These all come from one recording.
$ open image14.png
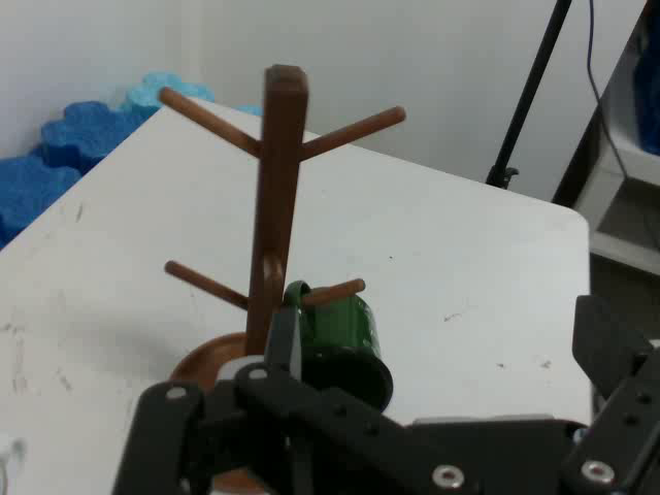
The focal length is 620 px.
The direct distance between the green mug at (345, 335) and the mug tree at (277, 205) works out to 4.7 inches.
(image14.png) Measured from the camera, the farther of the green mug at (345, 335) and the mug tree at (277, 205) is the green mug.
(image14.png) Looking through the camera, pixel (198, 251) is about 25.6 inches away.
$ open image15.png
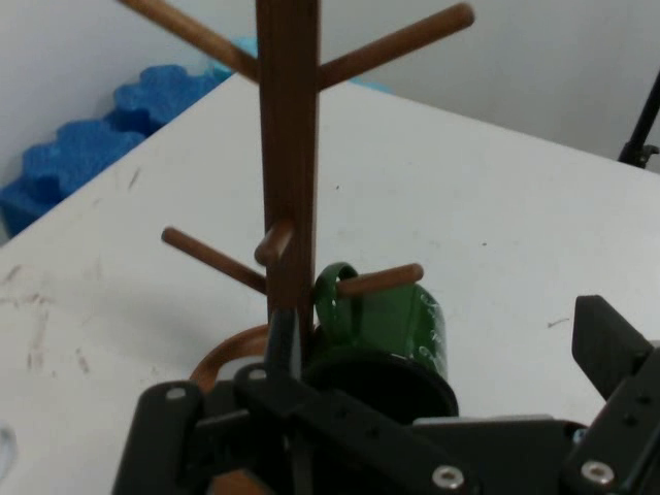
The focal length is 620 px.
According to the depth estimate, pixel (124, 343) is 18.2 inches from the camera.
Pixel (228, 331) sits 18.8 inches from the camera.
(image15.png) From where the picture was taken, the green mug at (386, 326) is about 12.9 inches away.
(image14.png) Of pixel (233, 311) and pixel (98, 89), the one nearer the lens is pixel (233, 311).
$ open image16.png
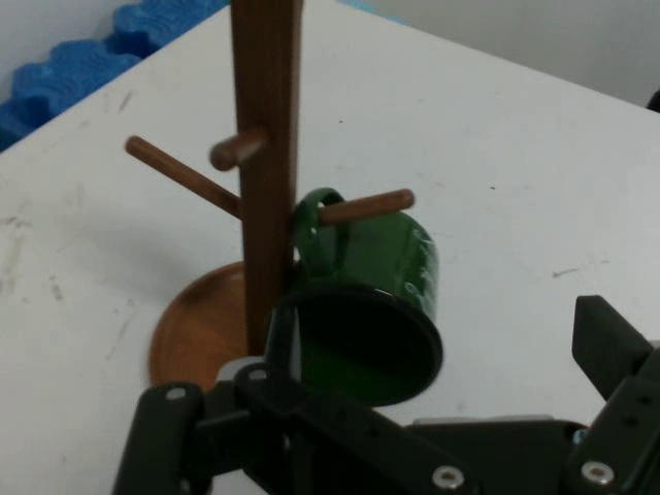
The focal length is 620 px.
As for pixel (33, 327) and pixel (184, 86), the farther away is pixel (184, 86).
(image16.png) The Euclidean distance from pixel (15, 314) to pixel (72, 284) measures 1.5 inches.
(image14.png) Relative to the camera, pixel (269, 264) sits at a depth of 14.7 inches.
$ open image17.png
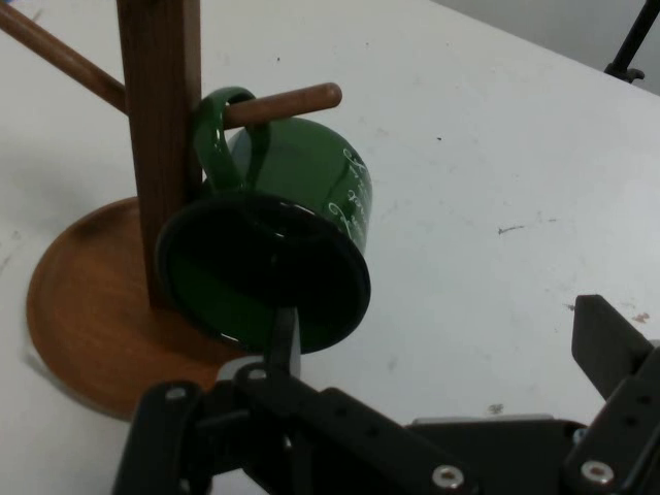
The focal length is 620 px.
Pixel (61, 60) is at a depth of 9.2 inches.
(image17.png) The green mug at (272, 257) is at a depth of 12.6 inches.
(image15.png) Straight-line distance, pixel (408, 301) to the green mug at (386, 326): 1.1 inches.
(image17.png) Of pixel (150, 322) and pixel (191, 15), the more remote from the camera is pixel (150, 322).
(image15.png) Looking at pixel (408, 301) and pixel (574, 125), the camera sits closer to pixel (408, 301).
